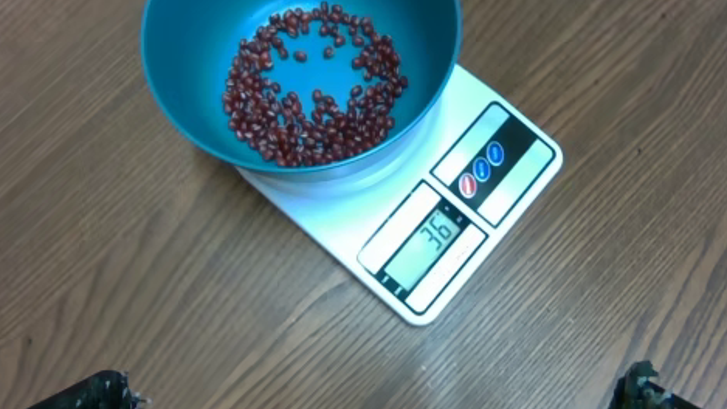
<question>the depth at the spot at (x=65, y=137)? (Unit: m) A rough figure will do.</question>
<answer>0.37</answer>
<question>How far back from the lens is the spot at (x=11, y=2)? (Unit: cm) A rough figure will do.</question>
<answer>41</answer>
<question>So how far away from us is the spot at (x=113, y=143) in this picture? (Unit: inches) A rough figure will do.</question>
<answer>14</answer>
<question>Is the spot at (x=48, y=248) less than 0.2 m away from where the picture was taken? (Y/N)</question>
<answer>N.</answer>
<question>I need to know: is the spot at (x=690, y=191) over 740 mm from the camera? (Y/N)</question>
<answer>N.</answer>
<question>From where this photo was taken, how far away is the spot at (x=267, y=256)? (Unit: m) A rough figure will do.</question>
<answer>0.33</answer>
